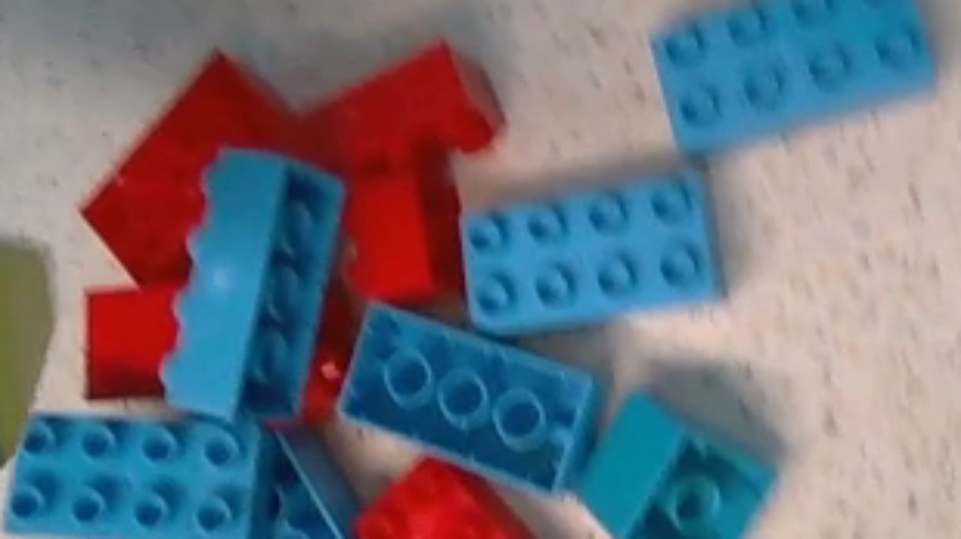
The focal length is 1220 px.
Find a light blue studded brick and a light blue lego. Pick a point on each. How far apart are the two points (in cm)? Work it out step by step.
Light blue studded brick: at (624, 249), depth ≈ 30.4 cm
Light blue lego: at (826, 48), depth ≈ 29.2 cm
Difference in the image plane ≈ 6.8 cm
Depth difference = 30.4 - 29.2 = 1.2 cm
Total distance = √(difference in the image plane² + depth difference²) = √(6.8² + 1.2²) = 6.9 cm
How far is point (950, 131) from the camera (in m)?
0.301
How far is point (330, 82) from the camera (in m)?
0.359
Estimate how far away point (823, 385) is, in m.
0.303
